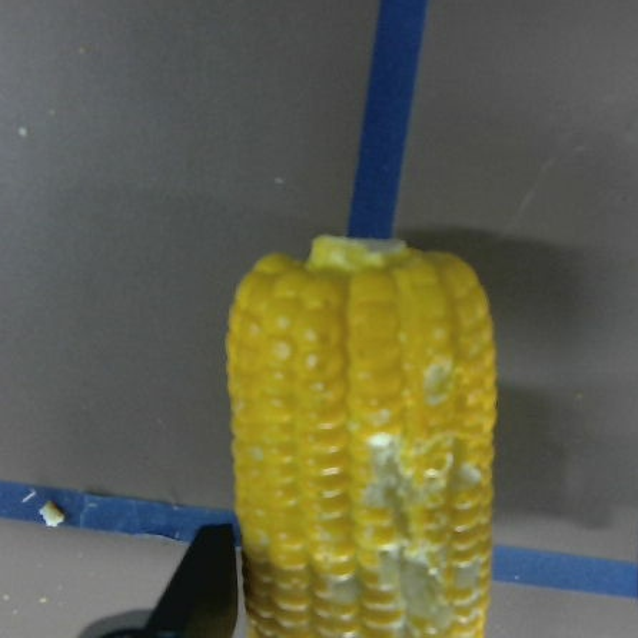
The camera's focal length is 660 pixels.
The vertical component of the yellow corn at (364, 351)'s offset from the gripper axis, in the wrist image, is 54 millimeters up.
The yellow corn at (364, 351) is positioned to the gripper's left.
